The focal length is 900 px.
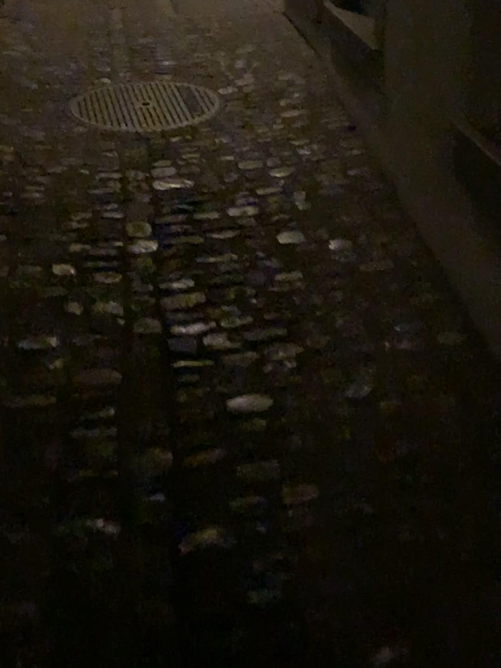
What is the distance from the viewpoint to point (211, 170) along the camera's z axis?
3.31 meters

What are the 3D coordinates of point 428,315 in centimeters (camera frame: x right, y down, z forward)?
(47, -5, 238)

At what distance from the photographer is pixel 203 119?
3813 mm

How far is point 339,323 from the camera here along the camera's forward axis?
2.37m

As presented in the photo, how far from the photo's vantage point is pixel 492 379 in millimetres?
2115

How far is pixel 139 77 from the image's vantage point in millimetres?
4400

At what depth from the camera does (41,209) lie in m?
3.01

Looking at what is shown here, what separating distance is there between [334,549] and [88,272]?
1.26m

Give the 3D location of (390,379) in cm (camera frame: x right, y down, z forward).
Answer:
(33, 11, 214)

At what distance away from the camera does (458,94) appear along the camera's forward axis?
7.48 feet

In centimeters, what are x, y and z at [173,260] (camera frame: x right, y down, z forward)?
(-23, -22, 271)

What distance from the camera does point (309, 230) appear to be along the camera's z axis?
9.32ft

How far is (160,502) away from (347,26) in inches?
104

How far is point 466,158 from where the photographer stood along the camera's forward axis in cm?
224
